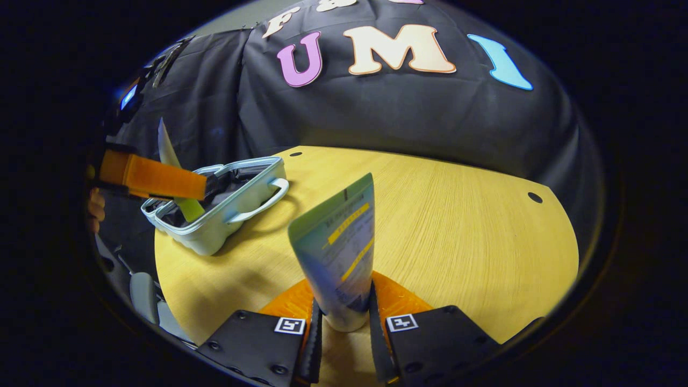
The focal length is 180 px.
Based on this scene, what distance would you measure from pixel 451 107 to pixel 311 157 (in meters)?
0.538

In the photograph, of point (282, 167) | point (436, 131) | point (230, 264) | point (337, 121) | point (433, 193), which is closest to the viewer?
point (230, 264)

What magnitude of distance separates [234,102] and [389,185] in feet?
3.289

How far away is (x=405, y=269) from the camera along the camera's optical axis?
0.196 m

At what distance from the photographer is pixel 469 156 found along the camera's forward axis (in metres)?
0.449

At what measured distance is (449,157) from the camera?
1.616 feet

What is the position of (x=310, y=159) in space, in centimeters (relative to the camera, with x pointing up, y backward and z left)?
(16.4, -60.8, 12.7)

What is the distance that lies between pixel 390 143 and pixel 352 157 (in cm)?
15.1

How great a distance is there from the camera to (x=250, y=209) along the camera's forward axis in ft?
0.980

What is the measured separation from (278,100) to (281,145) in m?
0.275

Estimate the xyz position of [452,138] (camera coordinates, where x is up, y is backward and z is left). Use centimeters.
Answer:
(22.3, -44.8, -34.8)

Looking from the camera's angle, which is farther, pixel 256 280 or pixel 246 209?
pixel 246 209

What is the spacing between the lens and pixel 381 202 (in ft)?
1.095

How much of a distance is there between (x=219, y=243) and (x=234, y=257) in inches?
1.50

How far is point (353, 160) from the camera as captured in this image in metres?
0.548

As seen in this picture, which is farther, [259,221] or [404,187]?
[404,187]

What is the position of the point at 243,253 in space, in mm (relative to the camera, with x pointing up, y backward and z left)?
(-103, -237, 169)

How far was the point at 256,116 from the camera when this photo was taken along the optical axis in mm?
762

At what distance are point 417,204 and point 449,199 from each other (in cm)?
8.0

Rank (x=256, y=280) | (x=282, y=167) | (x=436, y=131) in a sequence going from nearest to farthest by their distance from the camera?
(x=256, y=280)
(x=282, y=167)
(x=436, y=131)

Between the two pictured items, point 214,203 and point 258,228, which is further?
point 214,203

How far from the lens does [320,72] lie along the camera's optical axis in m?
0.487

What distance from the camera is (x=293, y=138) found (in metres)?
0.766
